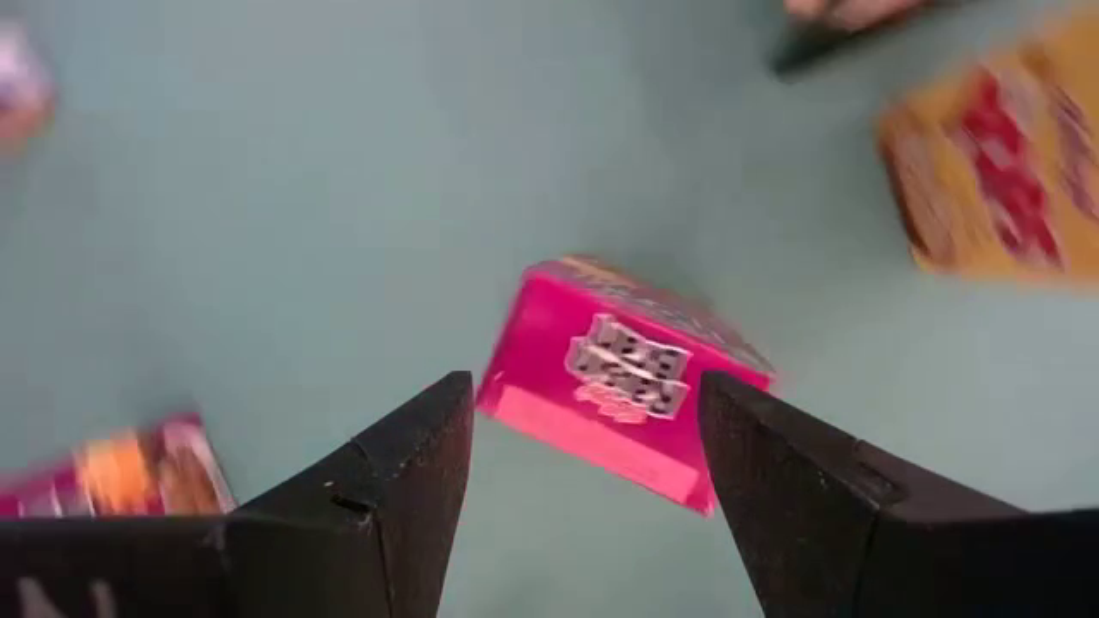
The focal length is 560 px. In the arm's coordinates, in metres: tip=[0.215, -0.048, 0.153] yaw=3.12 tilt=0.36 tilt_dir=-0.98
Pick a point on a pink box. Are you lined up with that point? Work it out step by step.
Pink box: pixel (608, 345)
Going straight down, the gripper lands at: (619, 374)
Gap right in the image ~ -0.003 m
Gap up in the image ~ 0.008 m
Image right, in the arm's axes = (cos(yaw), sin(yaw)) = (cos(3.12), sin(3.12)) = (-1.000, 0.022)
Image up, in the arm's axes = (-sin(yaw), cos(yaw)) = (-0.022, -1.000)
Move = gap right * image right + gap up * image up = -0.003 * (-1.000, 0.022) + 0.008 * (-0.022, -1.000) = (0.003, -0.008) m
Goal = tip + move = (0.215, -0.048) + (0.003, -0.008) = (0.218, -0.056) m
Distance to move = sqrt(0.003**2 + (-0.008)**2) = 0.009 m
Lined up (within 0.02 m)? 0.009 < 0.02, so yes
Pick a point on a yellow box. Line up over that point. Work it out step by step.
Yellow box: pixel (986, 138)
Going straight down, the gripper lands at: (619, 374)
Gap right in the image ~ 0.107 m
Gap up in the image ~ 0.068 m
Image right, in the arm's axes = (cos(yaw), sin(yaw)) = (cos(3.12), sin(3.12)) = (-1.000, 0.022)
Image up, in the arm's axes = (-sin(yaw), cos(yaw)) = (-0.022, -1.000)
Move = gap right * image right + gap up * image up = 0.107 * (-1.000, 0.022) + 0.068 * (-0.022, -1.000) = (-0.108, -0.066) m
Goal = tip + move = (0.215, -0.048) + (-0.108, -0.066) = (0.107, -0.114) m
Distance to move = sqrt((-0.108)**2 + (-0.066)**2) = 0.127 m
Lined up before the move (within 0.02 m)? 0.127 >= 0.02, so no
